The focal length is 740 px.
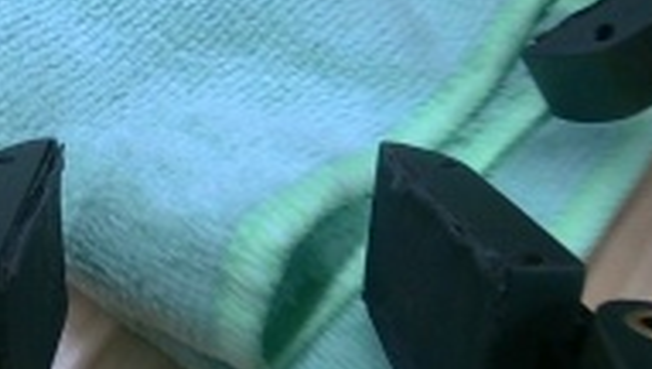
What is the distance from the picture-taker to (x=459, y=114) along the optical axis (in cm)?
14.3

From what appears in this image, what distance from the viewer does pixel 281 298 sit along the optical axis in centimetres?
10.7

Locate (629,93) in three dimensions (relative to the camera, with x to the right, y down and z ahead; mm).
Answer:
(49, -15, 135)

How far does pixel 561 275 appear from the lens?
76 mm

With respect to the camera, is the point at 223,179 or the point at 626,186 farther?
the point at 626,186

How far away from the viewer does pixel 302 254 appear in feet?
0.358

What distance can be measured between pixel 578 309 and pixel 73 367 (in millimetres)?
80

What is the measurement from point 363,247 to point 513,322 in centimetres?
3.8

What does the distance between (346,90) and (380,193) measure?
46mm

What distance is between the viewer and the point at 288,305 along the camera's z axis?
0.352 ft

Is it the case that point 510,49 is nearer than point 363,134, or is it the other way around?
point 363,134

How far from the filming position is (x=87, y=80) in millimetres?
124

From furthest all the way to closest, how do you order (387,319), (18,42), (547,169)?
(547,169)
(18,42)
(387,319)

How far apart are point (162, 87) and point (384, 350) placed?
0.201 feet

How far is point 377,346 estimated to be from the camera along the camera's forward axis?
0.109 metres

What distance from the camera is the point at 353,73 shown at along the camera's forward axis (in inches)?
5.63

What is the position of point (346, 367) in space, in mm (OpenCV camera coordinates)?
(3, 26, 109)
